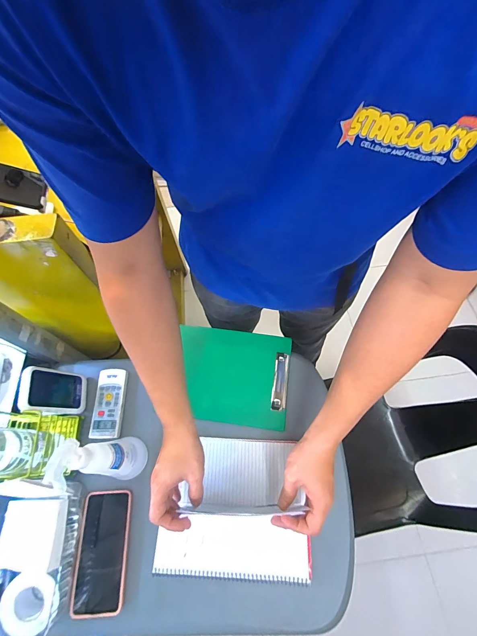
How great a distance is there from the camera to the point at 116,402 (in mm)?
578

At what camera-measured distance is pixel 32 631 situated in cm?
40.1

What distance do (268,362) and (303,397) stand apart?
99mm

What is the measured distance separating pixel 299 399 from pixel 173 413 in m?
0.282

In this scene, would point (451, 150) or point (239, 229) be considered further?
point (239, 229)

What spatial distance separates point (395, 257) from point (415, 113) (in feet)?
0.590

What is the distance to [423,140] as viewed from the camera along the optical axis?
0.649ft

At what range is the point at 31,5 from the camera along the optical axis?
5.93 inches

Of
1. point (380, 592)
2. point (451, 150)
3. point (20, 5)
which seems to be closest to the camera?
point (20, 5)

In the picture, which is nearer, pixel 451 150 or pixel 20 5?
pixel 20 5

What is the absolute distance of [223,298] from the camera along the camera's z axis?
58.4cm

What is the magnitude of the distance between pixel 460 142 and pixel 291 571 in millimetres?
586

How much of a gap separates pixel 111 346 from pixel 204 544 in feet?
1.545

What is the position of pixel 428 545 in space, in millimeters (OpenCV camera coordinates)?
(662, 792, 1032)

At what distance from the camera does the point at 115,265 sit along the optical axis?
35.4 cm

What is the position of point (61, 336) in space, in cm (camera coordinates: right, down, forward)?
(-40.5, 4.2, 67.8)

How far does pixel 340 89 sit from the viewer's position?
17.9 cm

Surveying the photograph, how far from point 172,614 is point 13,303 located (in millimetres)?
591

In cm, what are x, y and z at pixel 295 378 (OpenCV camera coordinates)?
(11.8, 12.5, 61.0)

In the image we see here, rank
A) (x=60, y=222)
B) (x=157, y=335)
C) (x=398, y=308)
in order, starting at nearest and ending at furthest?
1. (x=398, y=308)
2. (x=157, y=335)
3. (x=60, y=222)

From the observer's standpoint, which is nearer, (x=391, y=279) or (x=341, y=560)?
(x=391, y=279)

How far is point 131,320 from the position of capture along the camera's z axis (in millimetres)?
383

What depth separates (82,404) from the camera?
0.577 meters
